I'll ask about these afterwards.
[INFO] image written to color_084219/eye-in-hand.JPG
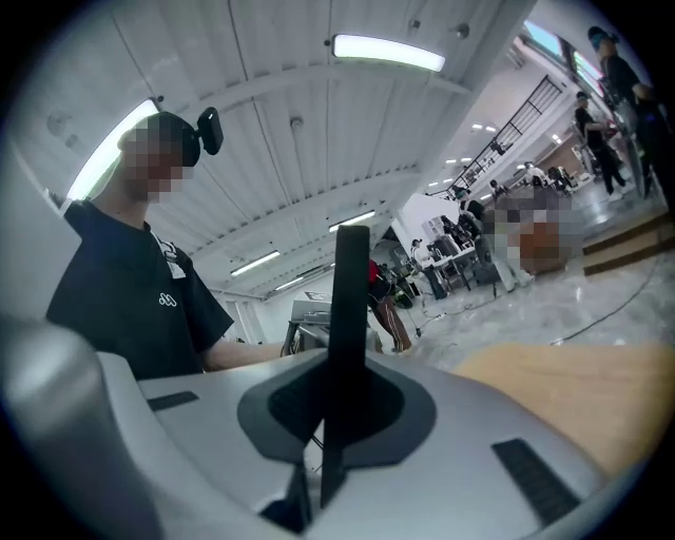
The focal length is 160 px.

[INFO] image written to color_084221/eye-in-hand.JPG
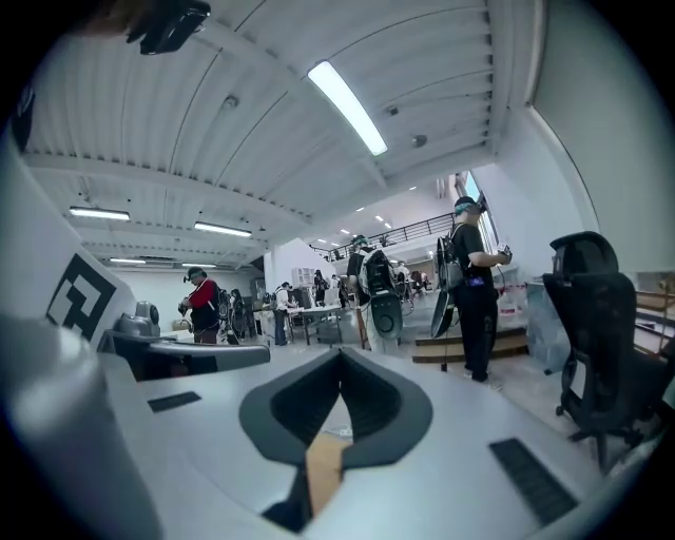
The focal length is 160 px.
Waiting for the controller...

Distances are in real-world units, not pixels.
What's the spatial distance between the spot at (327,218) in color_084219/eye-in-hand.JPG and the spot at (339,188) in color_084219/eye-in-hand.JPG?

Around 0.89 meters.

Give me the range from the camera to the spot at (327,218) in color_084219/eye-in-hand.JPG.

I'd estimate 3.44 meters.

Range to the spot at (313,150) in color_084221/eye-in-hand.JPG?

Estimated at 1.75 meters.

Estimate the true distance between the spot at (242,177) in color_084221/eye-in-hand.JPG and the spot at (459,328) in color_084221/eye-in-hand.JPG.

roughly 3.86 meters

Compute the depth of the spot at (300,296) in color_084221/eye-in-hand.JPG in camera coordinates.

Looks like 4.16 meters.

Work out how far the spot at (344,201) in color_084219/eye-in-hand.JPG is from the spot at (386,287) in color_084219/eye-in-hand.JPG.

Somewhere around 1.99 meters.

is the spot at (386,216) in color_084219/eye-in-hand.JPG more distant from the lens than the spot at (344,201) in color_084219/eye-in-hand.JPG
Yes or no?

Yes

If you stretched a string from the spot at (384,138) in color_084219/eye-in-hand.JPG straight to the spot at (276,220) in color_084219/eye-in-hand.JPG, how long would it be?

Straight line: 2.13 meters.

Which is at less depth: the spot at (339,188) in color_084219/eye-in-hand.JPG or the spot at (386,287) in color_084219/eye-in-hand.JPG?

The spot at (386,287) in color_084219/eye-in-hand.JPG is in front.

